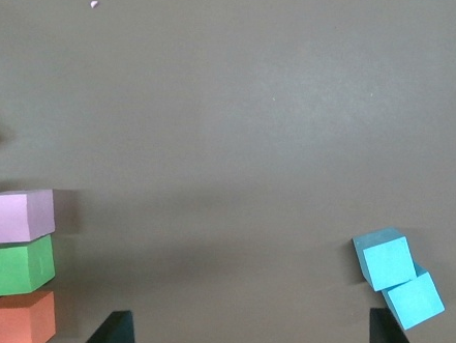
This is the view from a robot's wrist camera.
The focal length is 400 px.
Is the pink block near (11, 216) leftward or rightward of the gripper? left
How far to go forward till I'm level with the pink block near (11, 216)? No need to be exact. 32 centimeters
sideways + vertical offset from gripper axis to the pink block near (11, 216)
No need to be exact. left by 31 centimeters, down by 4 centimeters
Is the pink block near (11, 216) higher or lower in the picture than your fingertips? higher
